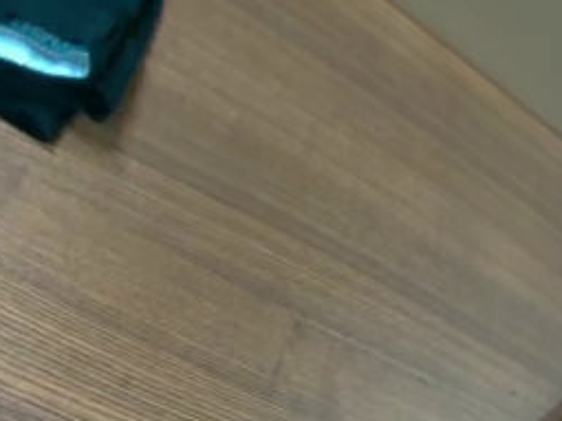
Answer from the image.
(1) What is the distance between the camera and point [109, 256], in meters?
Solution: 0.357 m.
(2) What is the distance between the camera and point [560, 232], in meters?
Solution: 0.573 m.
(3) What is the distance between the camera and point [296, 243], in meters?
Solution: 0.423 m.
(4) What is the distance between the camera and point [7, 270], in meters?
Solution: 0.329 m.
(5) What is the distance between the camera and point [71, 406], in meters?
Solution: 0.321 m.
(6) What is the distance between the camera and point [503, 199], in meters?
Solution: 0.547 m.
